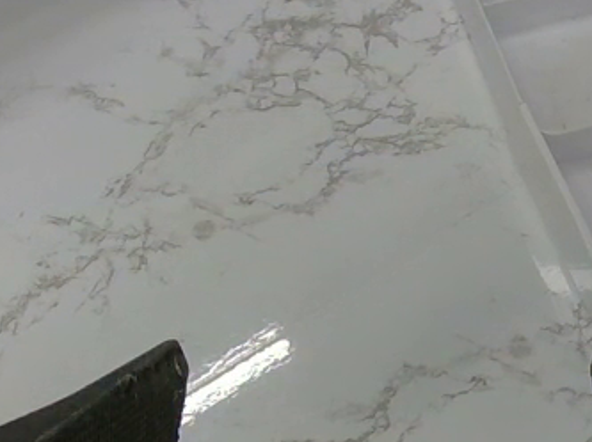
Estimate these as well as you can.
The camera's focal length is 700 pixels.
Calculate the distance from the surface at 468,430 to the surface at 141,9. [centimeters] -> 35.2
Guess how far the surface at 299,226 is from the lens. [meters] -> 0.415
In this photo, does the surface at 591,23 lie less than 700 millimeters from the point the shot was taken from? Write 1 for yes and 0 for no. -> 1
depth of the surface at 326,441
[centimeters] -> 35.9
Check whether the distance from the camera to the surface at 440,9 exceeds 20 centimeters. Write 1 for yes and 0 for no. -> 1
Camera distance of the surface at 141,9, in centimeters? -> 50.0
